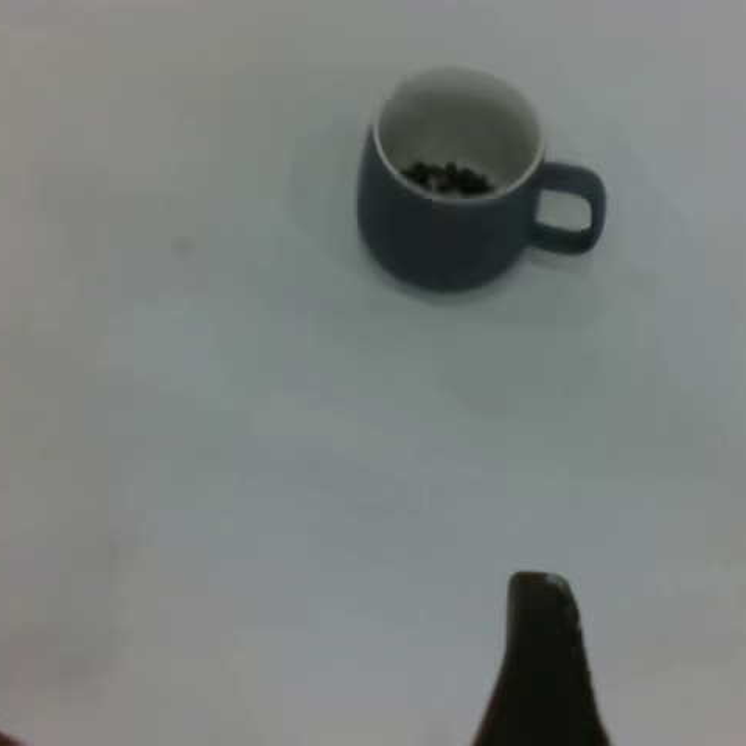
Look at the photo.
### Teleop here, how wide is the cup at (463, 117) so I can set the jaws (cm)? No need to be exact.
10 centimetres

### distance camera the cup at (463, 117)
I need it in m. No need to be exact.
0.47 metres

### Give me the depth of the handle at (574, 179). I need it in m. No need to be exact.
0.48 metres

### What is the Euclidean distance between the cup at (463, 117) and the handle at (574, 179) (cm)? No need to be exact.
6 centimetres

